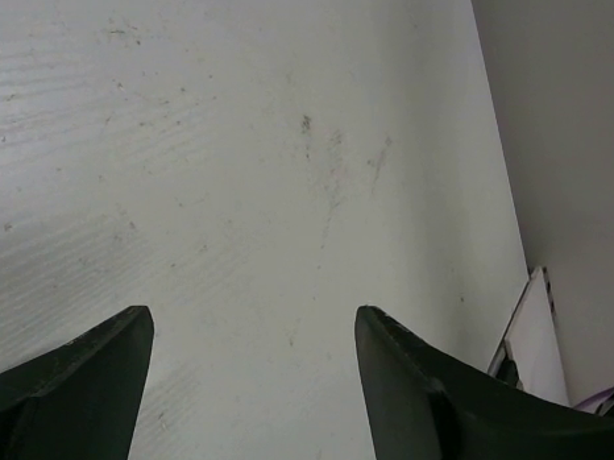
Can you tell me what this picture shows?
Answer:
It shows a mostly bare, pale surface with dark smudges, two dark gripper fingers at the bottom, and a few partly visible items at the lower right edge.
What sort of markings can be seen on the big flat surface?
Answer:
It has scattered dark specks, smudges and faint streaks.
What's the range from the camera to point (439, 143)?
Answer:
445 mm
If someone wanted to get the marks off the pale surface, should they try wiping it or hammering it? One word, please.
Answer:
Wiping
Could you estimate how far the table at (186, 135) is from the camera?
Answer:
208 mm
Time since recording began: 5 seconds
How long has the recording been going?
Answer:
The recording has been going for 5 seconds.
